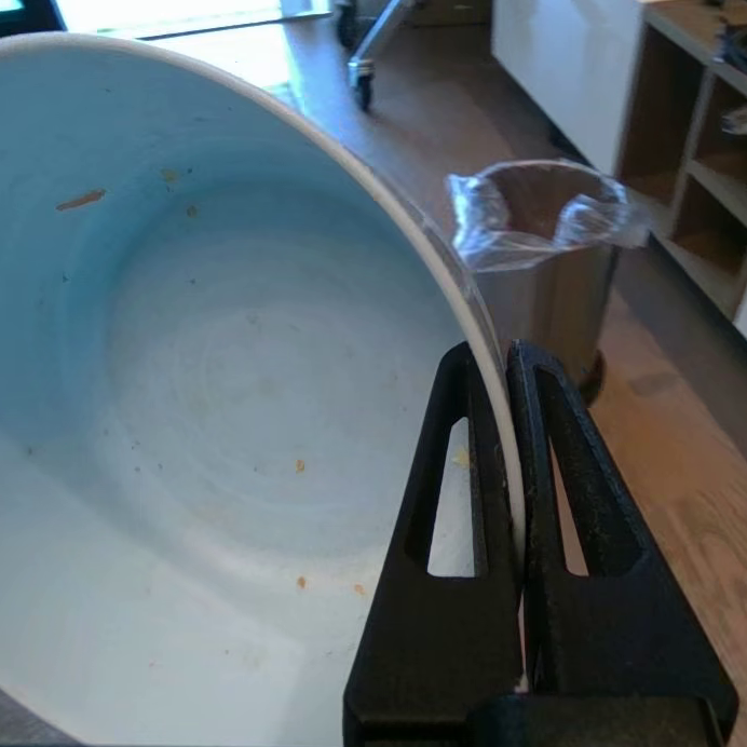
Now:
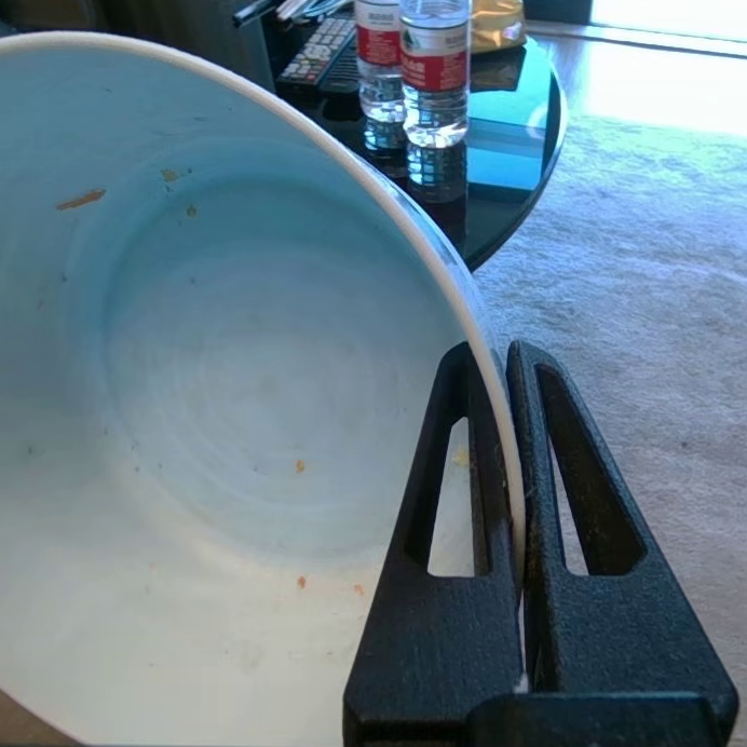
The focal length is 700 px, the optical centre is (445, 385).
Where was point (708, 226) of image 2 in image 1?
hidden
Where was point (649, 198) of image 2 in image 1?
hidden
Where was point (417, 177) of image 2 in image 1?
hidden
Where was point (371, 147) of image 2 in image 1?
hidden
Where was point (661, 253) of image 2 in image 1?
hidden
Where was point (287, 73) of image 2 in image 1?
hidden
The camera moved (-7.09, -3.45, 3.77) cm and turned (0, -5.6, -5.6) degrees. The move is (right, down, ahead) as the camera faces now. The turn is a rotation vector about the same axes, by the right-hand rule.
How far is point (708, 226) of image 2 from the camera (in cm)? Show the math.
Same point in image 1: hidden, so can't triangulate
Depth by eye ≈ 131.7 cm
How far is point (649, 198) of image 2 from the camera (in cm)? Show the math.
Same point in image 1: hidden, so can't triangulate
Depth by eye ≈ 138.3 cm
